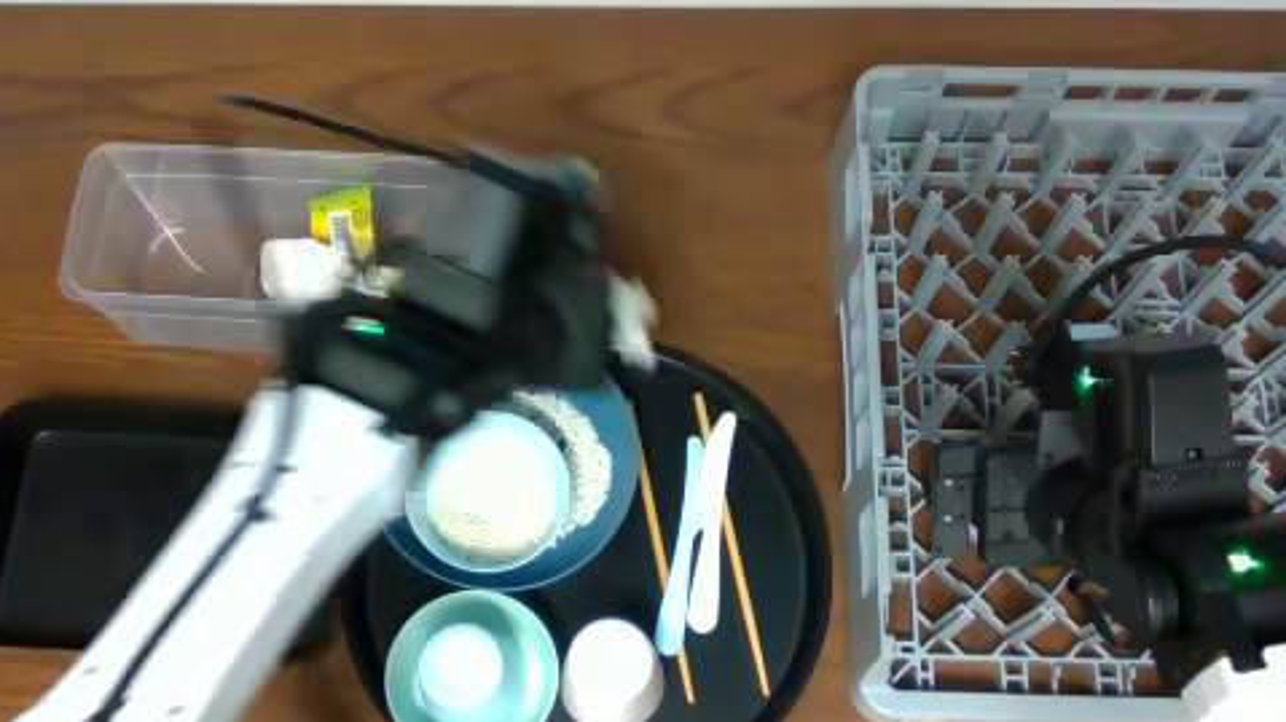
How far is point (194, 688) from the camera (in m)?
0.429
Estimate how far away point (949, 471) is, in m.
0.684
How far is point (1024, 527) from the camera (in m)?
0.671
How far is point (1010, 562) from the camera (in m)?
0.674
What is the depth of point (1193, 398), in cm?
53.8
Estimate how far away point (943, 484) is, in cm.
68.5
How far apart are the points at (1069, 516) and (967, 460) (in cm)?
7.4
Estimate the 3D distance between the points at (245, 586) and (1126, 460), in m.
0.392
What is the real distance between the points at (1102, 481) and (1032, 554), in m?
0.074
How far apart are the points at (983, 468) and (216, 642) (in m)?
0.417
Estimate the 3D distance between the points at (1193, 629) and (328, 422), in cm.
35.7
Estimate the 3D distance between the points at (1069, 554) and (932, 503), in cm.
8.5
